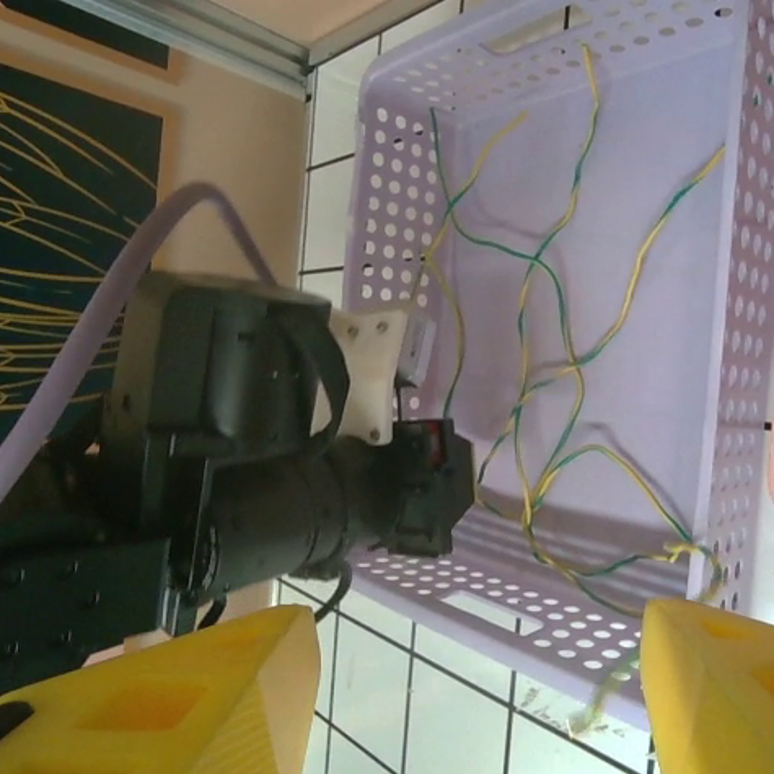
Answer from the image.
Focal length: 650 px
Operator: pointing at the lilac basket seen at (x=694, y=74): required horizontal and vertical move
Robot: 120 mm to the right, then 75 mm up
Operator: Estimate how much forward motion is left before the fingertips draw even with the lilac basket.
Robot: 313 mm
